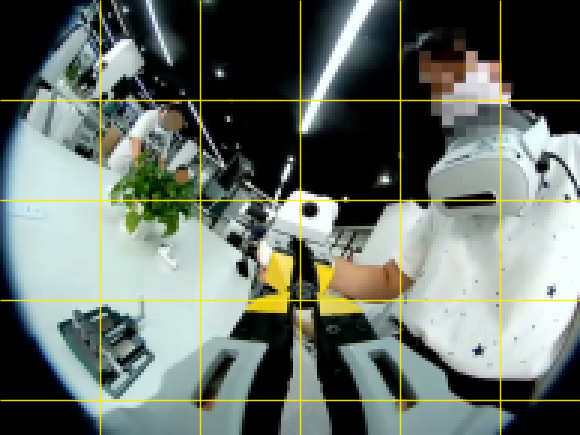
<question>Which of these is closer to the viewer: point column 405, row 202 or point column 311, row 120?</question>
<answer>point column 311, row 120</answer>
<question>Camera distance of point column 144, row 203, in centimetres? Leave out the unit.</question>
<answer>49</answer>
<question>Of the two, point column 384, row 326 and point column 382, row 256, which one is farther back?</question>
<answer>point column 382, row 256</answer>
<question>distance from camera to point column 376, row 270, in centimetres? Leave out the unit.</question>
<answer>38</answer>
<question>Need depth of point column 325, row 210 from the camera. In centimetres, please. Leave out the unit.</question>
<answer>25</answer>
